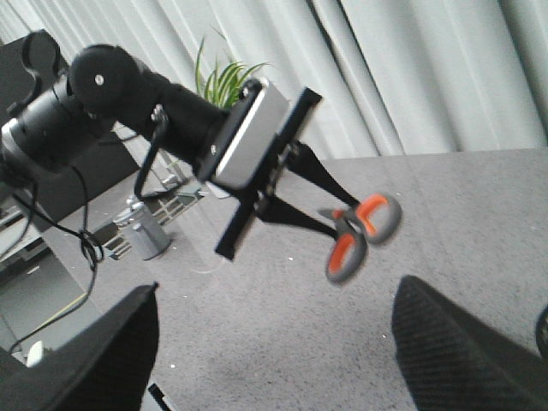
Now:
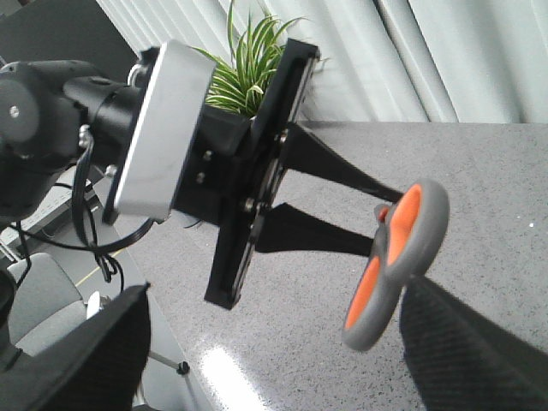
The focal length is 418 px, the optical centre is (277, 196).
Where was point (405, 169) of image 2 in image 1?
[361, 193]
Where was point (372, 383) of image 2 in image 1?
[340, 365]
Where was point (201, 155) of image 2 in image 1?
moved
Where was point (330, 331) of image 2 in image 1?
[298, 328]
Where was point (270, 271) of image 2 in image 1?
[236, 286]
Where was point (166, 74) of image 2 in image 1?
moved
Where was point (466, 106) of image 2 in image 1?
[411, 140]
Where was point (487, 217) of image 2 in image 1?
[435, 223]
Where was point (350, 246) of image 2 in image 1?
moved
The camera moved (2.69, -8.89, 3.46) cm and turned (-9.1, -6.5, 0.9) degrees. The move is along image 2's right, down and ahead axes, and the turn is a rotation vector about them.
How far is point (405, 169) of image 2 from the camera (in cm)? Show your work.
In image 1: (361, 193)
Lens distortion: small
With the camera's turn undone = (361, 193) rotated by (9.1, 6.5, -0.9) degrees = (413, 123)
Shift in y = 123 − 169 = -46 px
Pixels from centre = 123 − 196 = -73 px
Depth = (focal length × move down − pixels from centre × move ahead) ÷ shift = (418 × (-8.89) − (-73) × 3.46) ÷ (-46) = (-3716.02 − (-252.58)) ÷ (-46) = -3463.44 ÷ (-46) = 75.3 cm
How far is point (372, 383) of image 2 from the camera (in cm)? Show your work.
In image 1: (340, 365)
Lens distortion: small
With the camera's turn undone = (340, 365) rotated by (9.1, 6.5, -0.9) degrees = (387, 293)
Shift in y = 293 − 383 = -90 px
Pixels from centre = 293 − 196 = 97 px
Depth = (focal length × move down − pixels from centre × move ahead) ÷ shift = (418 × (-8.89) − 97 × 3.46) ÷ (-90) = (-3716.02 − 335.62) ÷ (-90) = -4051.64 ÷ (-90) = 45.0 cm
